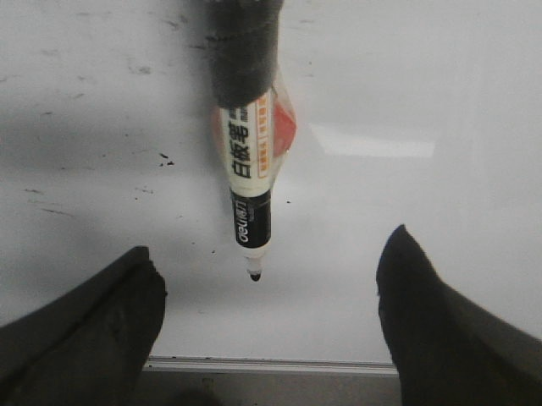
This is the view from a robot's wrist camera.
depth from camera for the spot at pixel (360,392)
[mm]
Its depth is about 308 millimeters.
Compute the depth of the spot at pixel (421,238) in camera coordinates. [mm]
Looks like 199 millimeters.
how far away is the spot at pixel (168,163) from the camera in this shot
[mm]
It's 168 millimeters away.
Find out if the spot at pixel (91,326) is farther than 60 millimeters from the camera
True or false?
true
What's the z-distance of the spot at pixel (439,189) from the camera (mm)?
Roughly 178 millimeters.
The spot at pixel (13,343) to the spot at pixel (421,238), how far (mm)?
Roughly 173 millimeters in a straight line.
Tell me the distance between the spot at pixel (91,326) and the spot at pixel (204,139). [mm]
The distance is about 92 millimeters.
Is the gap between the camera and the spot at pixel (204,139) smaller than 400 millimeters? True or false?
true
